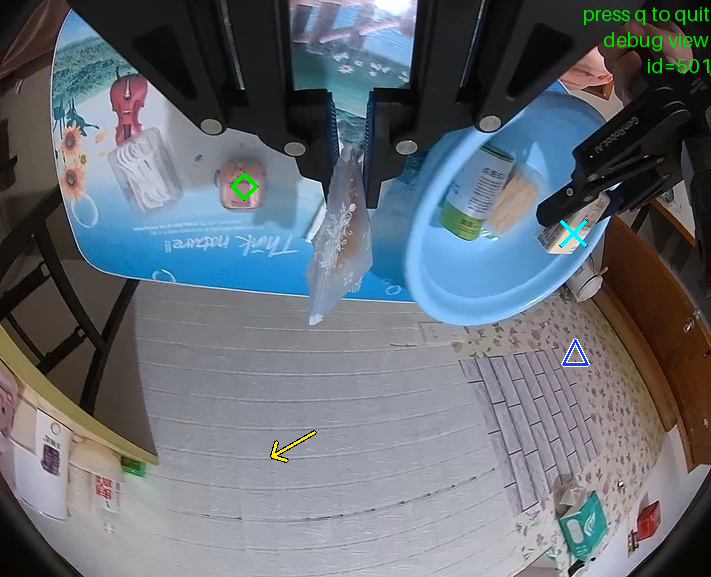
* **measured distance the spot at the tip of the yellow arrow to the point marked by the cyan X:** 67.7 centimeters.
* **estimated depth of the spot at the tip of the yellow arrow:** 50.8 centimeters.
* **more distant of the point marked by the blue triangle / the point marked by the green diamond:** The point marked by the blue triangle.
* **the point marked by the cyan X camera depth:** 15.0 centimeters.
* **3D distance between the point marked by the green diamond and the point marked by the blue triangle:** 159.0 centimeters.
